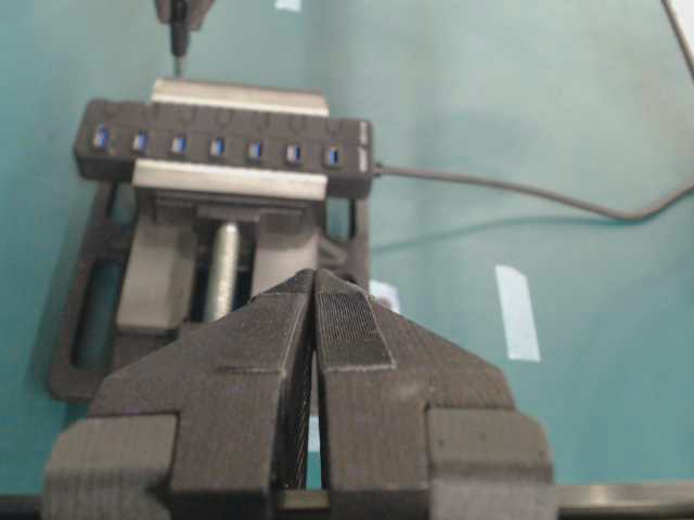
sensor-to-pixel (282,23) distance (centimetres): 51
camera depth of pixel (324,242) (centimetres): 38
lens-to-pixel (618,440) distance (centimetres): 35
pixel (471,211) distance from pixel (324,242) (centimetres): 10
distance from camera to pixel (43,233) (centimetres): 38
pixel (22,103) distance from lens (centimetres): 43
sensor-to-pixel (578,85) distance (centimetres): 51
